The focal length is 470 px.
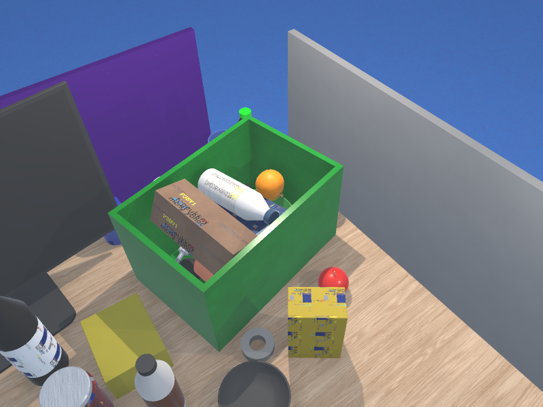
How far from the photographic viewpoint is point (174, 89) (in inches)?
57.00

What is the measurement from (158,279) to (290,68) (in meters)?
0.652

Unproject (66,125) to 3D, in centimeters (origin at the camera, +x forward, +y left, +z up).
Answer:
(80.3, 35.0, 13.4)

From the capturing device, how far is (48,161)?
81.6 cm

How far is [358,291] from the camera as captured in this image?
99.2 cm

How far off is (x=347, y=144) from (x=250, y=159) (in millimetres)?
250

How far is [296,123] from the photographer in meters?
1.332

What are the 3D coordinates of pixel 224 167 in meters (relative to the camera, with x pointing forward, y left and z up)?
(1.060, 0.107, 0.080)

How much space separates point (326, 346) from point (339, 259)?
9.39 inches

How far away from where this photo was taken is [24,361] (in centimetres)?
80.0

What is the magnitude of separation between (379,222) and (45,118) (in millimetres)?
814

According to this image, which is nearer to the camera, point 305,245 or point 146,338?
point 146,338

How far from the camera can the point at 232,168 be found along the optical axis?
108.6cm

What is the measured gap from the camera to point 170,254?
1.065 m

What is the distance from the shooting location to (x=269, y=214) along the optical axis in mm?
882

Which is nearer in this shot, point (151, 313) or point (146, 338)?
point (146, 338)

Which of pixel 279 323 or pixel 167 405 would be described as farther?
pixel 279 323
